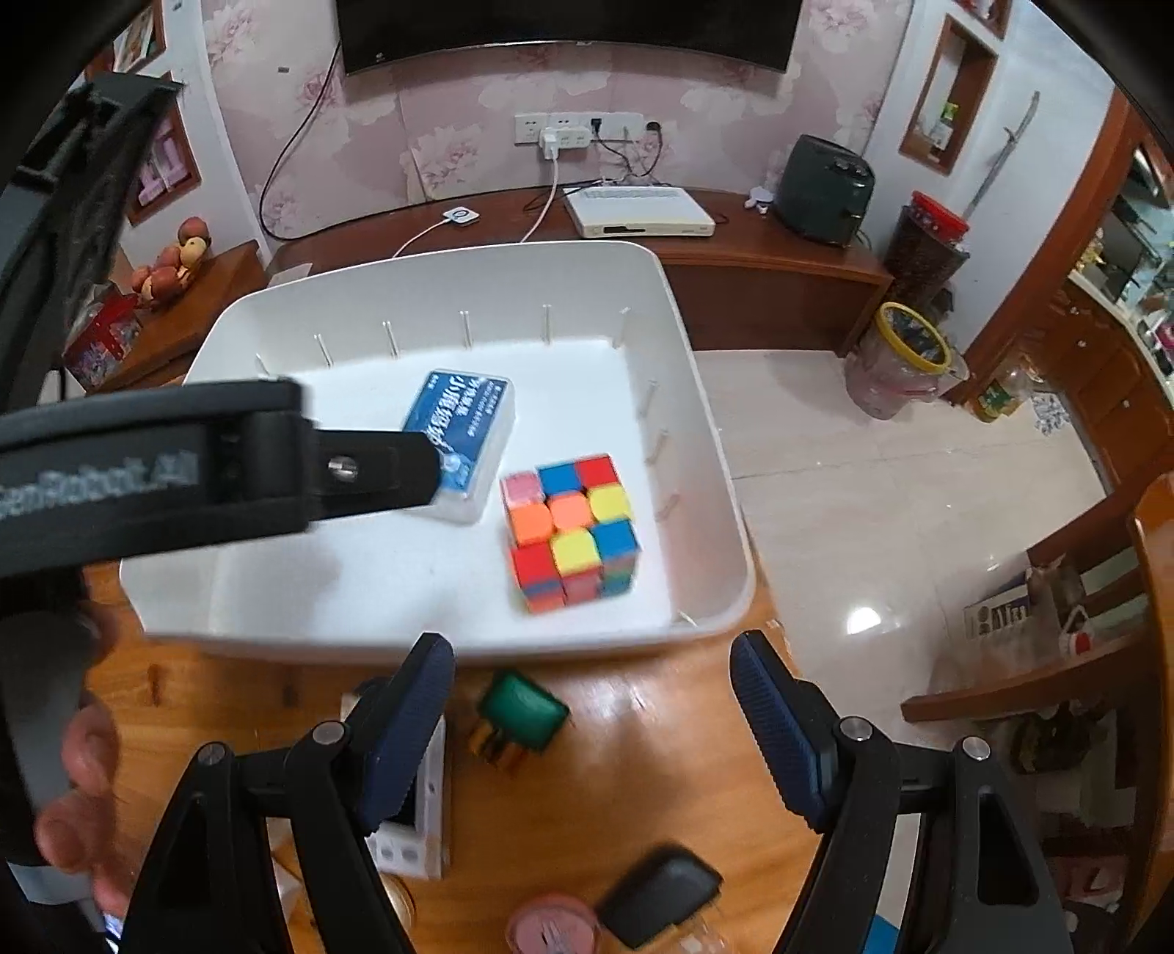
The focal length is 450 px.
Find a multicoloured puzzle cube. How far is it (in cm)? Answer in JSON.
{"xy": [573, 536], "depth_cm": 18.7}
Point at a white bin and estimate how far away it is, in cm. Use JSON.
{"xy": [705, 412], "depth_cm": 18.5}
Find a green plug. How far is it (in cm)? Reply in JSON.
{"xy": [522, 712], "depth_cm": 17.4}
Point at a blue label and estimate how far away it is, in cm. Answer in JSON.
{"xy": [463, 434], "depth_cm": 23.3}
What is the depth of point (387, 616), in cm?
21.9
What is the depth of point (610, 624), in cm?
22.6
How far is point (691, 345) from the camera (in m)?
1.162
